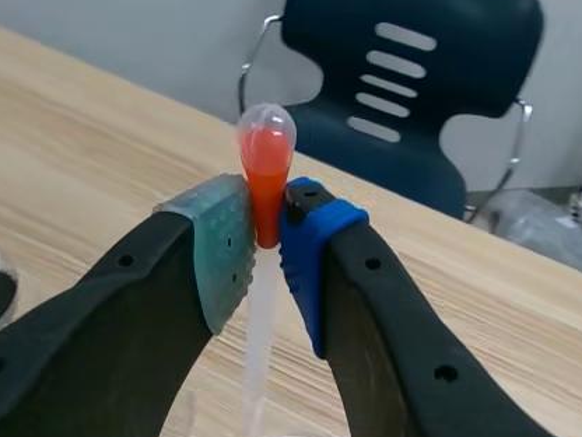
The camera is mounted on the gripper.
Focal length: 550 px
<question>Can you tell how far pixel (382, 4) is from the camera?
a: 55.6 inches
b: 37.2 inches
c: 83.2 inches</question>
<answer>b</answer>
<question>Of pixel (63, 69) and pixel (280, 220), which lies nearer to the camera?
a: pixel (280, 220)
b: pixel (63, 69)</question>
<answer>a</answer>
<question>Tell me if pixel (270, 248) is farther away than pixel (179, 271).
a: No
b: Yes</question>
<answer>b</answer>
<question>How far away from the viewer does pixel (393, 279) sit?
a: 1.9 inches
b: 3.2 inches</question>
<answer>b</answer>
